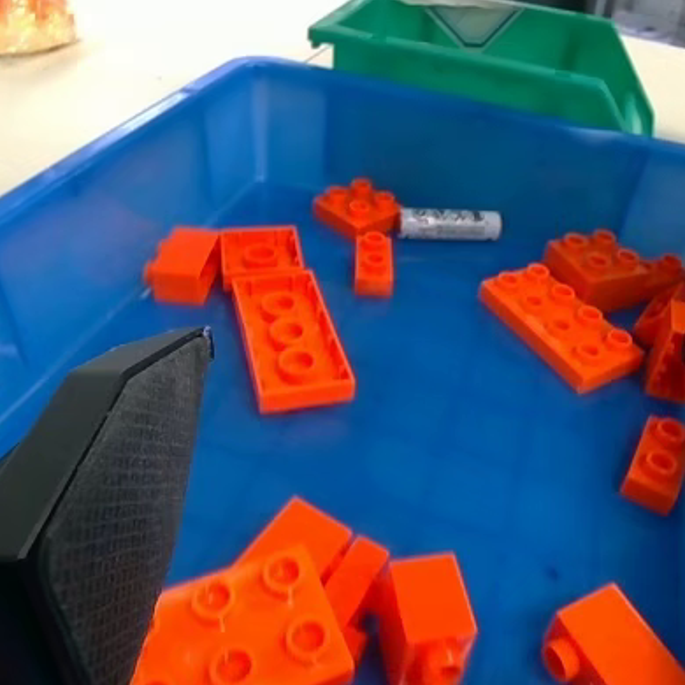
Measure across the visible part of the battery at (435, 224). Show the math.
Real size ≈ 4.5 cm
Endpoints: (399, 223), (501, 227)
Size in pixels = sqrt((501 - 399)^2 + (227 - 223)^2) = 102 px
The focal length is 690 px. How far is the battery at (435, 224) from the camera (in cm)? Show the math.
Depth = focal length * real size / size in pixels = 690 * 4.5 / 102 = 30.4 cm
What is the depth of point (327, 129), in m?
0.31
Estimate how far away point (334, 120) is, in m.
0.31
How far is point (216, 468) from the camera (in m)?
0.19
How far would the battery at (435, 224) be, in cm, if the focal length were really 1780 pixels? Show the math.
Depth = focal length * real size / size in pixels = 1780 * 4.5 / 102 = 78.5 cm
